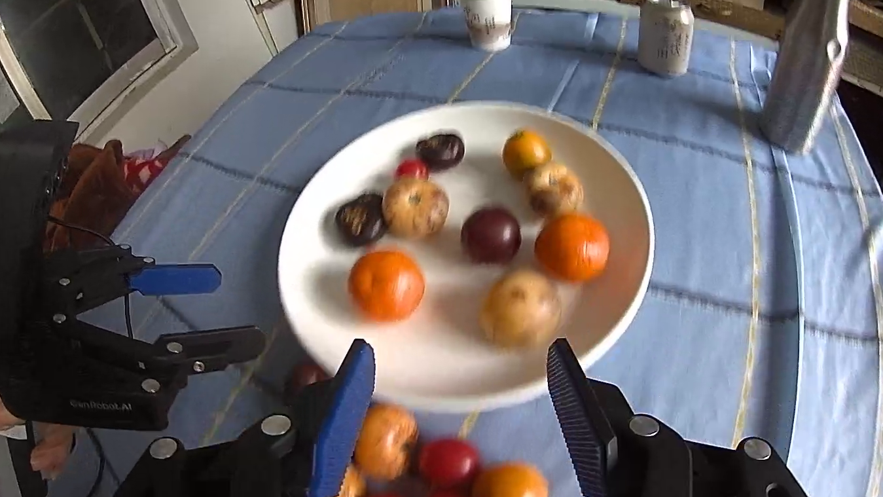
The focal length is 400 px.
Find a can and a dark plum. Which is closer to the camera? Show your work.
Can: at (667, 33), depth ≈ 35.9 cm
Dark plum: at (490, 234), depth ≈ 25.1 cm
Comparison: 25.1 < 35.9
Answer: dark plum
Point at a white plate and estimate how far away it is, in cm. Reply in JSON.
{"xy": [461, 383], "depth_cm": 21.8}
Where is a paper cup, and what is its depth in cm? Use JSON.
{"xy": [487, 6], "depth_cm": 43.7}
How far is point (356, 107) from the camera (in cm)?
44.5
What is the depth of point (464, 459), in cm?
18.2
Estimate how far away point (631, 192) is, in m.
0.262
